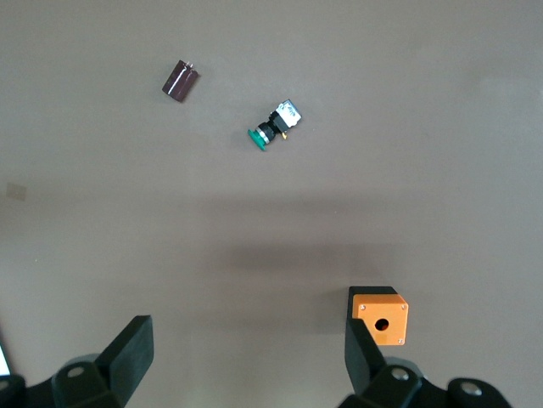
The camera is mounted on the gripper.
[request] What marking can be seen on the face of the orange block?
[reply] It has a dark round hole in it, with small screw-like dots near its corners.
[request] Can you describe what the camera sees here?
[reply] The view looks onto a plain grey-beige surface with two small objects lying near the top: a dark brownish cylinder and a part with a green end, a black middle and a whitish block. Black gripper fingers reach in from the bottom corners, and an orange block with a dark round hole sits by the right one.
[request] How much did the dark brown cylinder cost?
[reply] I can't tell its price from the photo.
[request] The orange box at column 381, row 315 — depth?
[reply] 504 mm.
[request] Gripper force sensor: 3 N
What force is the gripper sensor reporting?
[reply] 3 N
[request] Depth reading at pixel column 189, row 320?
[reply] 566 mm.
